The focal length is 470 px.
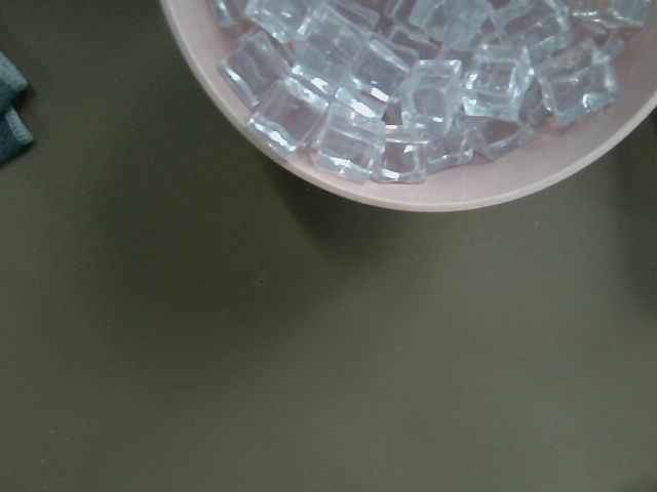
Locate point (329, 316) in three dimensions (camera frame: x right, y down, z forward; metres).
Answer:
(-0.001, 0.044, 0.292)

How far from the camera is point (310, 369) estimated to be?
30.1 cm

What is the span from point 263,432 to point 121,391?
0.095m

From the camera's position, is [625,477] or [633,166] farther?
[625,477]

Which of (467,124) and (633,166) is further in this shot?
(633,166)

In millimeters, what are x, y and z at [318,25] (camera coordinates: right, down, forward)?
(-5, -92, 199)

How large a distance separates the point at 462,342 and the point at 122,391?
0.218 m

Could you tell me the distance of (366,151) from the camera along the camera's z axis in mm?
191

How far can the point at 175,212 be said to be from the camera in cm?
27.6

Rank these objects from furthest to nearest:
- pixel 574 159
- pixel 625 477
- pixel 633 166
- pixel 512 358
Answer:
1. pixel 625 477
2. pixel 512 358
3. pixel 633 166
4. pixel 574 159

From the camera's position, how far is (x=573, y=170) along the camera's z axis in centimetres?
17.8

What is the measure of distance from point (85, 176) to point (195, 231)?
2.70 inches

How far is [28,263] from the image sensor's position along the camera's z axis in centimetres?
28.3

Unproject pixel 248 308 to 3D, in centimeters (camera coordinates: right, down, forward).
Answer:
(-5.0, 3.9, 29.1)

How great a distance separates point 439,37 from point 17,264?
0.876 feet

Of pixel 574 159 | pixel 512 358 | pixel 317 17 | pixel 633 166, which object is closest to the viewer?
pixel 574 159

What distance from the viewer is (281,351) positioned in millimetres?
298

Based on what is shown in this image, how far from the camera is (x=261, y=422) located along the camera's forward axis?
0.310 metres

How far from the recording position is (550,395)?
30.6 centimetres

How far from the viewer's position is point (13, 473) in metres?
0.318

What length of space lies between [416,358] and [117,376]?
7.47 inches

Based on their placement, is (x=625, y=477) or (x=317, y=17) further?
(x=625, y=477)

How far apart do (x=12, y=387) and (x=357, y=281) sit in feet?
0.759
